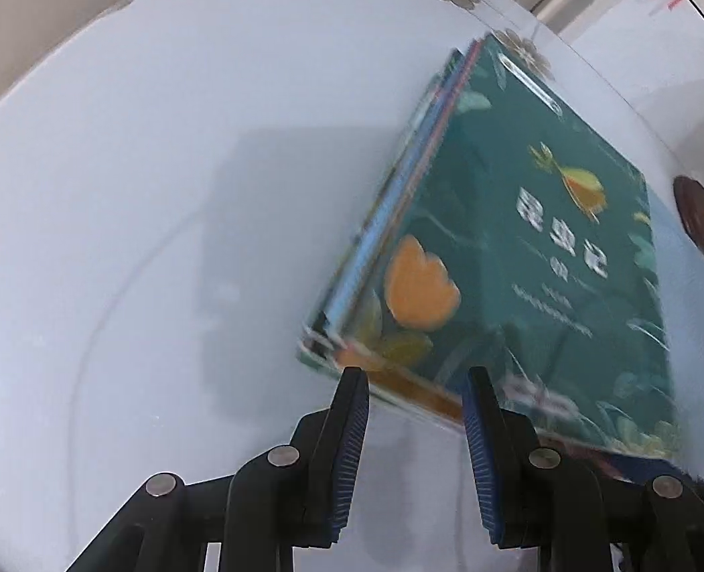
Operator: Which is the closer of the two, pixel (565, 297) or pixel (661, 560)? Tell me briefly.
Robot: Closer: pixel (661, 560)
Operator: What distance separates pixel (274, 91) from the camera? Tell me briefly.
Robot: Around 218 mm.
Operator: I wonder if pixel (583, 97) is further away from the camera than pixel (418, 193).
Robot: yes
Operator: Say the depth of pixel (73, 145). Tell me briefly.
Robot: Around 168 mm.
